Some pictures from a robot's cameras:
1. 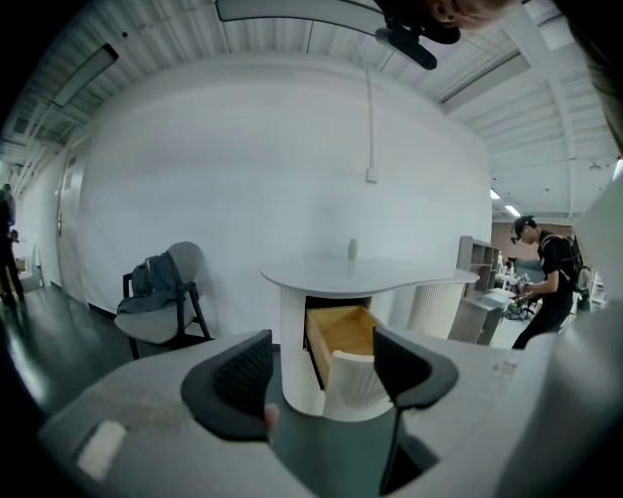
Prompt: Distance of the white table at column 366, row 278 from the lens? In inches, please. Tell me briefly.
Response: It's 19 inches away.

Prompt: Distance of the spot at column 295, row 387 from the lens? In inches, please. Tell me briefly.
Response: About 21 inches.

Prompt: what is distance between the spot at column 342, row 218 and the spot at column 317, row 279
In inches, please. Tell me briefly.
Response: About 24 inches, straight-line.

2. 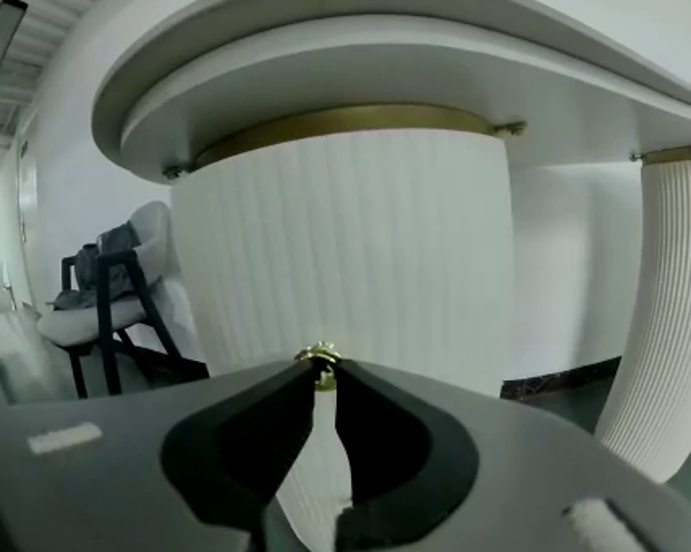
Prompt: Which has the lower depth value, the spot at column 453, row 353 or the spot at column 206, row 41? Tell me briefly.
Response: The spot at column 206, row 41 sits closer.

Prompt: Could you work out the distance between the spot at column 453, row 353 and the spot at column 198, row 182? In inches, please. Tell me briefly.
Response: 7 inches

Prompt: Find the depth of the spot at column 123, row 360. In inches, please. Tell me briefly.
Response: Estimated at 40 inches.

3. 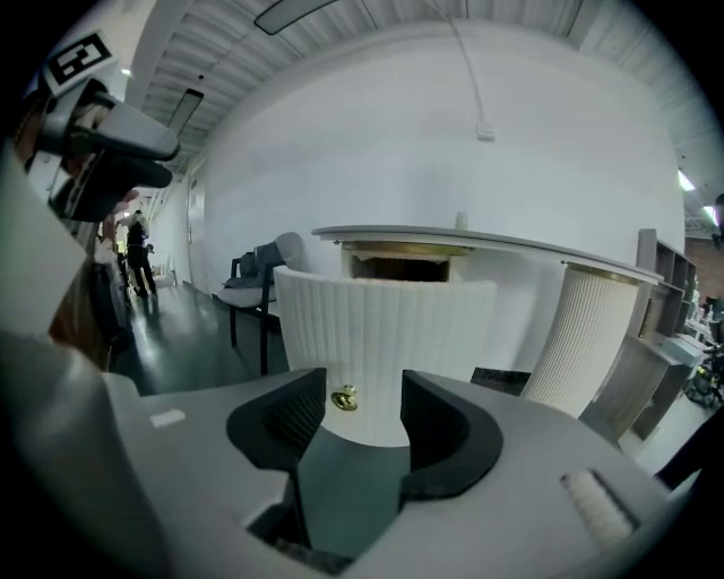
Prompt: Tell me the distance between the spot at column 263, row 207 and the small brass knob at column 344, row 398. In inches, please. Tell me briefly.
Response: About 58 inches apart.

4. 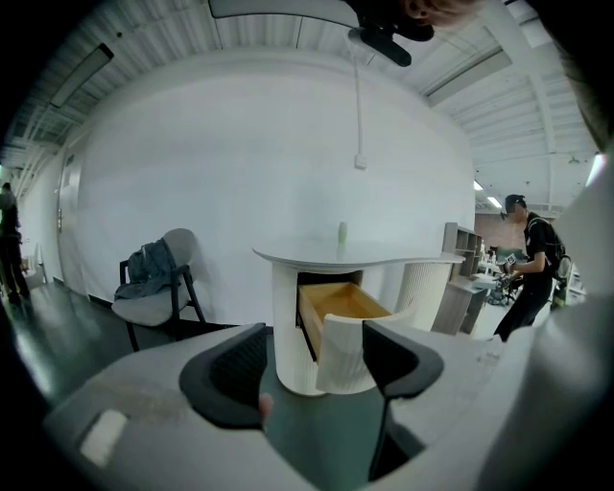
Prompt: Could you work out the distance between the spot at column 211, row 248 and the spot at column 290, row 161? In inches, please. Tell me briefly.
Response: Somewhere around 29 inches.

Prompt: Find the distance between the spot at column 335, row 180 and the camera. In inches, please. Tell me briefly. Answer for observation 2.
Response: 4 inches from the camera.

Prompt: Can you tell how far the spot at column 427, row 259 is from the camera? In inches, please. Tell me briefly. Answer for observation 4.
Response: Roughly 21 inches.

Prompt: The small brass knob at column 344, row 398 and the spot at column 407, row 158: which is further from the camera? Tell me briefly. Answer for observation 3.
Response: The spot at column 407, row 158 is more distant.

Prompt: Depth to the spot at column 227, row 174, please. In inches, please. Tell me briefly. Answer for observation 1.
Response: About 32 inches from the camera.

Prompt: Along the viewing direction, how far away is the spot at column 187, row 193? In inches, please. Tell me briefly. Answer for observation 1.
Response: Looks like 31 inches.

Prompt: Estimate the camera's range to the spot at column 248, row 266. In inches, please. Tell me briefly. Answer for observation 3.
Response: Close to 40 inches.

